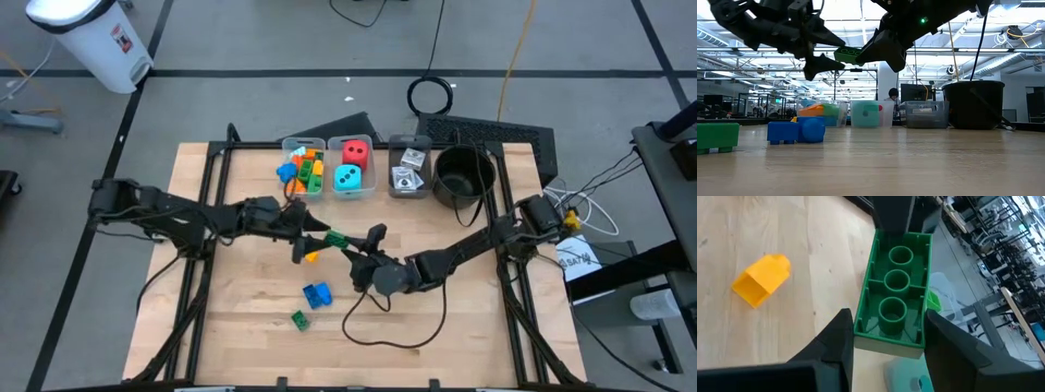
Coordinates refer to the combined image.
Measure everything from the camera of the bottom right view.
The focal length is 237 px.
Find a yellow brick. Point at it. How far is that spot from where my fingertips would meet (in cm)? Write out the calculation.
Where the fingertips would meet: at (892, 319), depth ≈ 10.9 cm
Yellow brick: at (762, 278), depth ≈ 21.5 cm
Forward = object depth − fingertip depth = 21.5 − 10.9 = 10.6 cm
Right of the fingertips ≈ -10.9 cm
Down from the fingertips ≈ -1.9 cm
Distance = √(forward² + right² + down²) = √(10.6² + (-10.9)² + (-1.9)²) = 15.3 cm
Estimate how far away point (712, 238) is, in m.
0.231
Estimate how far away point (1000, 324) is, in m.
2.873
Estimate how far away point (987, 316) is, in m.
2.438
